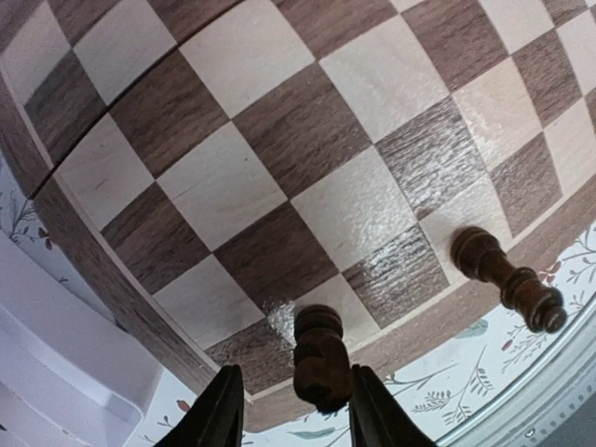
- the dark turned wooden chessman at (477,253) horizontal side vs hand: right
- lateral and vertical gripper move to the chequered wooden board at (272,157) (cm; use signs: + is right and up): (-1, +6)
- vertical gripper jog to the dark turned wooden chessman at (477,253) in wrist frame (cm; positive means up): +4
